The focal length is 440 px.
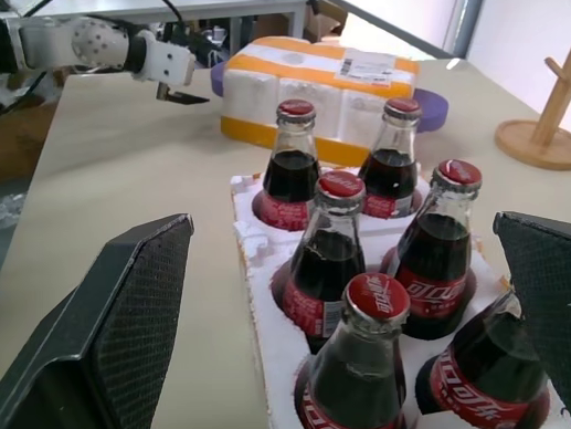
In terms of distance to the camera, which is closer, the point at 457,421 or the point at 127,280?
the point at 127,280

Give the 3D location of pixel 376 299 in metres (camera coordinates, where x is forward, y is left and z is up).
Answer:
(0.180, -0.037, -0.035)

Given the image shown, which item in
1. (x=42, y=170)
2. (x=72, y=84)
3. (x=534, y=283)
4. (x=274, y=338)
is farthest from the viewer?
(x=72, y=84)

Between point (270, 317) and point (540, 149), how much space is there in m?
0.564

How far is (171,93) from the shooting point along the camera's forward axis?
2.207ft

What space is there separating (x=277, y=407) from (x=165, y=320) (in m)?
0.174

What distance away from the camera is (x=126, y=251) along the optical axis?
7.3 centimetres

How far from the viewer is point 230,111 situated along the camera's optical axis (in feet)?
1.897

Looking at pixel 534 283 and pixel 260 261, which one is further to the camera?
pixel 260 261

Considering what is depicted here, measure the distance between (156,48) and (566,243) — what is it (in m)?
0.551

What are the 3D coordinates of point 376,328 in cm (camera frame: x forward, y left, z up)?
(17.9, -3.7, -4.6)

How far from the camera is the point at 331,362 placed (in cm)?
20.5

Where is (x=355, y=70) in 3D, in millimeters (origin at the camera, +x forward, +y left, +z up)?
(589, -95, 197)

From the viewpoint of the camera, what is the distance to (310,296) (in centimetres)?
27.4

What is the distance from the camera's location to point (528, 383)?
0.219m

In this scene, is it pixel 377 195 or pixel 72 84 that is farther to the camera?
pixel 72 84

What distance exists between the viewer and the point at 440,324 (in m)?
0.302

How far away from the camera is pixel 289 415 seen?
23.2cm

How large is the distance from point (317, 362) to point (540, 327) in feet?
0.483

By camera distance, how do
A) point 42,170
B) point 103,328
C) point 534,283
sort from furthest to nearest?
1. point 42,170
2. point 534,283
3. point 103,328

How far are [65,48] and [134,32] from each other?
0.084 m

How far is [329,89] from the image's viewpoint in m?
0.541
